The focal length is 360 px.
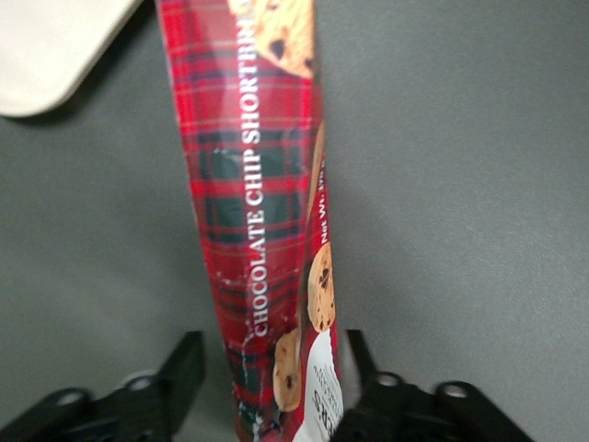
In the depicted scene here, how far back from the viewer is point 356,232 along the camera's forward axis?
192 mm

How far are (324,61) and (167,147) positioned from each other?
0.292ft

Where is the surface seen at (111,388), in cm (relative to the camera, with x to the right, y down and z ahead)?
(-11.1, 9.7, 21.2)

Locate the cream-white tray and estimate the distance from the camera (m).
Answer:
(46, 46), 0.168 m

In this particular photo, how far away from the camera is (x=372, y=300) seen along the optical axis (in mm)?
201

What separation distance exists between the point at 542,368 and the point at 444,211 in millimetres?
118

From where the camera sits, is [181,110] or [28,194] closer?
[181,110]

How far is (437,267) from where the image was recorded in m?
0.197

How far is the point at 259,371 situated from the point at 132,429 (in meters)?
0.036

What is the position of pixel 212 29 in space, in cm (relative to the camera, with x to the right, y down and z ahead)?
(-1.9, -4.4, 8.0)

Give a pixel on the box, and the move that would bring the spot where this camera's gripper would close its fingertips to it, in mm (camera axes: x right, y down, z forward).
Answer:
(258, 183), offset (2, -63, -75)

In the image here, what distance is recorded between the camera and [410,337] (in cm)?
20.7

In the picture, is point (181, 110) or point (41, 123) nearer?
point (181, 110)

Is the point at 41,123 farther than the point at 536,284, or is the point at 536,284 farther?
the point at 536,284

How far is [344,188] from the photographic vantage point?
0.186m

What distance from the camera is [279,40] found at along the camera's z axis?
8.3 centimetres

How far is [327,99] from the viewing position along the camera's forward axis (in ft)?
0.577

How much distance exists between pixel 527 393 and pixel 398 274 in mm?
114

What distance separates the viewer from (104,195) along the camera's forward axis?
18.6cm
